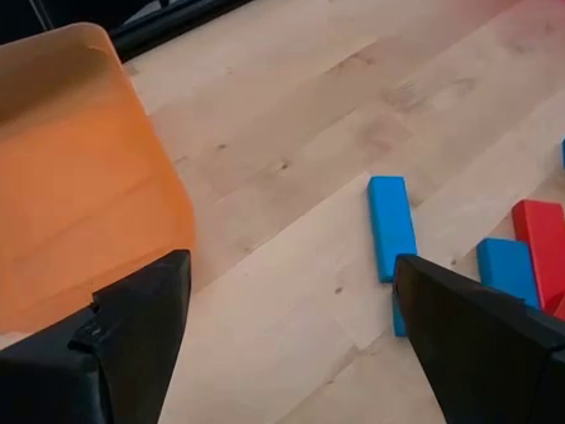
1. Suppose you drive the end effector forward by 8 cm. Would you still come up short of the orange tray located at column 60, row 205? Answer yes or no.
yes
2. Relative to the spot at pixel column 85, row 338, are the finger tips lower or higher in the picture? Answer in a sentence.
In the picture, the finger tips appear higher than the spot at pixel column 85, row 338.
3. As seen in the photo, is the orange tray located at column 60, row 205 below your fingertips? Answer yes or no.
No.
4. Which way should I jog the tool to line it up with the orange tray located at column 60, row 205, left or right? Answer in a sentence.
In the photo, the orange tray located at column 60, row 205 is found to the left of the gripper.
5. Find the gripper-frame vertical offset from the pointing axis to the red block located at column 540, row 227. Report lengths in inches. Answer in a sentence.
The TCP, moving up or down in the gripper's frame to center on the red block located at column 540, row 227, needs to go 2.2 in down.
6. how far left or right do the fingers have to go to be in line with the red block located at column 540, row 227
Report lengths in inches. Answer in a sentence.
The side-to-side move that centers the gripper on the red block located at column 540, row 227 is 7.4 in right.
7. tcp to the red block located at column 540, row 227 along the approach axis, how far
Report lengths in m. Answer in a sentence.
The axial distance from the jaws to the red block located at column 540, row 227 is 0.164 m.
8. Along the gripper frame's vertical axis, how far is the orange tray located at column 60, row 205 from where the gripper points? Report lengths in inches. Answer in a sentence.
In the gripper's own frame, the vertical correction needed to align with the orange tray located at column 60, row 205 is 1.7 in down.
